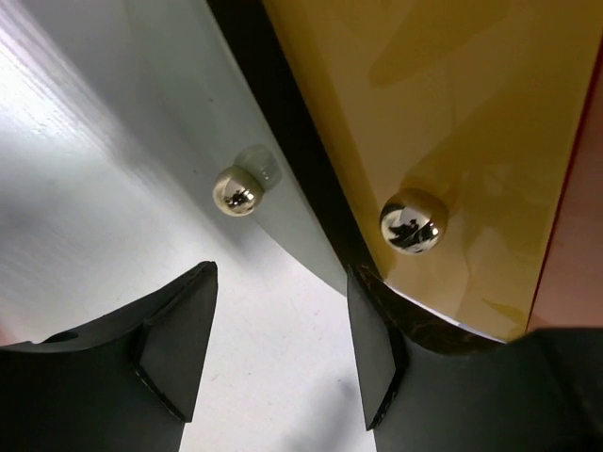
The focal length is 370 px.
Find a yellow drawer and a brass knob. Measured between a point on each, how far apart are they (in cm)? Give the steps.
Yellow drawer: pixel (448, 99), depth ≈ 8.6 cm
Brass knob: pixel (413, 216), depth ≈ 12.1 cm
Offset in the image plane ≈ 2.6 cm
Depth offset = 12.1 - 8.6 = 3.5 cm
Distance = √(offset in the image plane² + depth offset²) = √(2.6² + 3.5²) = 4.4 cm
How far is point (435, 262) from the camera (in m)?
0.154
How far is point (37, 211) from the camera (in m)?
0.166
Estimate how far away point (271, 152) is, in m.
0.136
